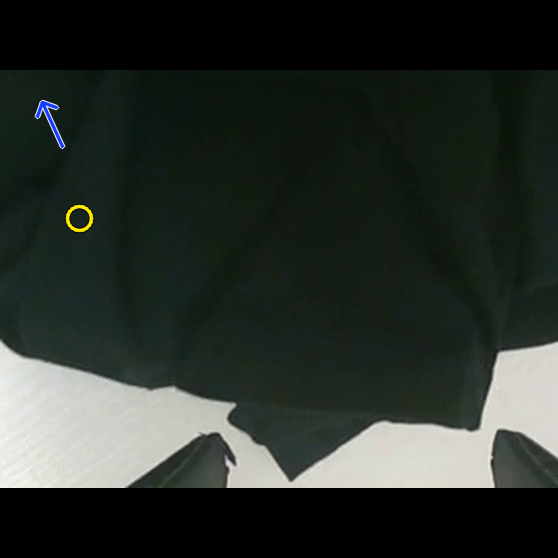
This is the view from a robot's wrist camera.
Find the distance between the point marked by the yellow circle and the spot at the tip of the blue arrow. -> 3.1 cm
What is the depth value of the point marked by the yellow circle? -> 17.2 cm
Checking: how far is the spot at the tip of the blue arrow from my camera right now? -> 18.2 cm
